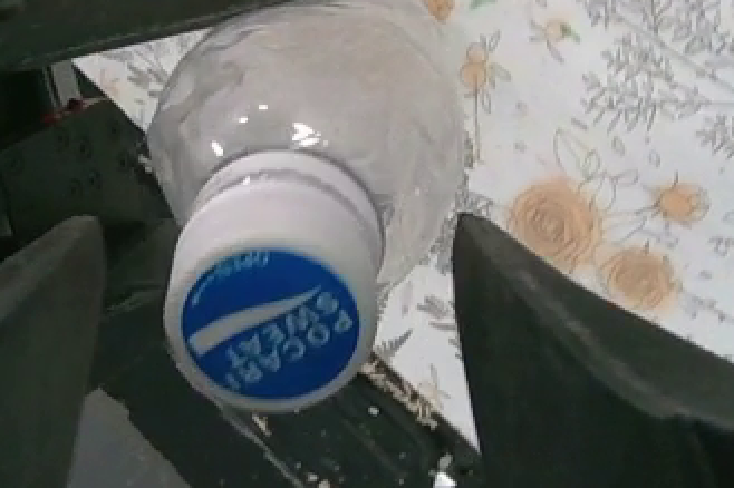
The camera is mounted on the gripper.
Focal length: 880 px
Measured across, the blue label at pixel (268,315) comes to 2.3 cm.
